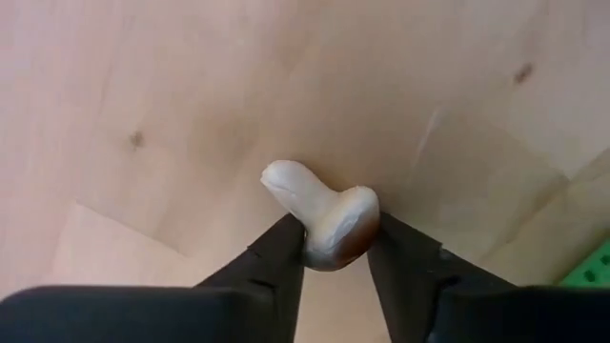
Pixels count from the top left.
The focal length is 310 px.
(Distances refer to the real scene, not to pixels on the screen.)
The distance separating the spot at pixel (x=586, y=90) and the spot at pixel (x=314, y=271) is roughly 10.2 centimeters.
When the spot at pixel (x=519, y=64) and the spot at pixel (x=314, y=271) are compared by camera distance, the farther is the spot at pixel (x=314, y=271).
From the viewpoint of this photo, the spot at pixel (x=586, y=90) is 8.6 centimeters away.
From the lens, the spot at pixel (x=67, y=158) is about 10.5 centimeters away.
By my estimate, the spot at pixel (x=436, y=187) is 10.1 centimeters from the camera.
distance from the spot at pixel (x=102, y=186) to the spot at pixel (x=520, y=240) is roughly 14.9 centimeters
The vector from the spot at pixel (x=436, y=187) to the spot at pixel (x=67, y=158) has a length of 12.5 centimeters.
